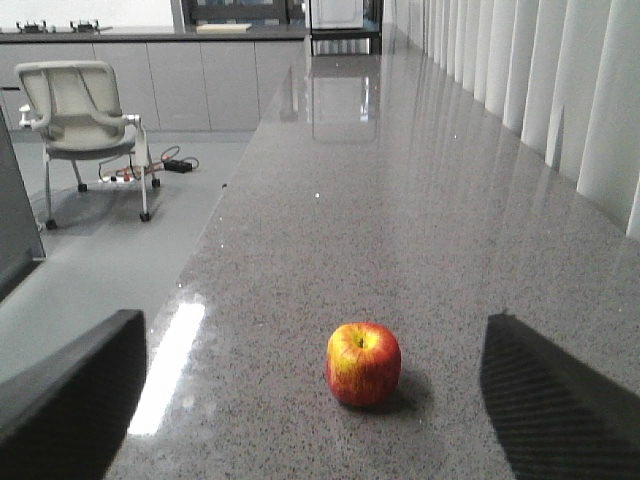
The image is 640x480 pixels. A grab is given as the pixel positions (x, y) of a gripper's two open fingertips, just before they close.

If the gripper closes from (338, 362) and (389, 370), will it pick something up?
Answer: No

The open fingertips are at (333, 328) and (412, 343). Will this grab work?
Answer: No

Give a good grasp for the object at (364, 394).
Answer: [[317, 364], [411, 369]]

